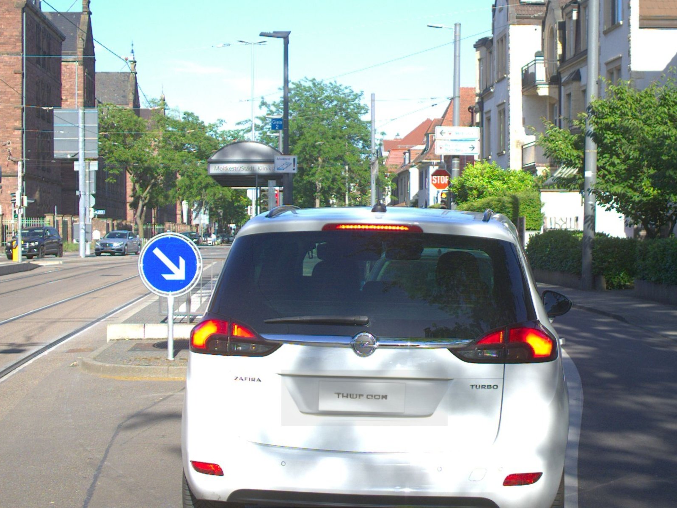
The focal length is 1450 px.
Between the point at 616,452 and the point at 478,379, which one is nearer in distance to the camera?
the point at 478,379

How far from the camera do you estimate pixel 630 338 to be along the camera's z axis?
21022 millimetres

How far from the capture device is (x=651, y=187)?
3480 centimetres

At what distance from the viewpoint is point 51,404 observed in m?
12.6

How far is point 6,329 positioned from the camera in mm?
21845

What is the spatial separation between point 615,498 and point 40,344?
11708 millimetres

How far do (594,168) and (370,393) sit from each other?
1181 inches

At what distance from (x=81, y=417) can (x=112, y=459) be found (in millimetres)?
2114

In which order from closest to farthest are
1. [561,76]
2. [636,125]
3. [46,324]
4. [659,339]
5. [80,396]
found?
[80,396]
[659,339]
[46,324]
[636,125]
[561,76]

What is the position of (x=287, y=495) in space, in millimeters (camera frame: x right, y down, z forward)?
(-217, 1023, 6195)

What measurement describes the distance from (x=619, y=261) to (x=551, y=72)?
1203 inches

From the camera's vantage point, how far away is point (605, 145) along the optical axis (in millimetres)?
34464

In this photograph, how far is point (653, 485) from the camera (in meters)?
9.02

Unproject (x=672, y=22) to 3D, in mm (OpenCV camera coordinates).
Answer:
(11411, -7852, 49329)

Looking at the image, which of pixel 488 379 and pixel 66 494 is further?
pixel 66 494

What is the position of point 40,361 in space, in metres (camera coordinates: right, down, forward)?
(-3.40, 1.22, 16.57)

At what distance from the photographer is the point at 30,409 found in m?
12.3

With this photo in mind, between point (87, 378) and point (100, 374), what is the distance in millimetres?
262

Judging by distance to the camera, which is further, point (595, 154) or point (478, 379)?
point (595, 154)

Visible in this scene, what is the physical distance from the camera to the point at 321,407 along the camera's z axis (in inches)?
251

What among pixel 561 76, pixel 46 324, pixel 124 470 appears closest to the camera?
pixel 124 470

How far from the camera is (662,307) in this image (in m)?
27.3

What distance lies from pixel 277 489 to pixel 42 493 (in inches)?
103
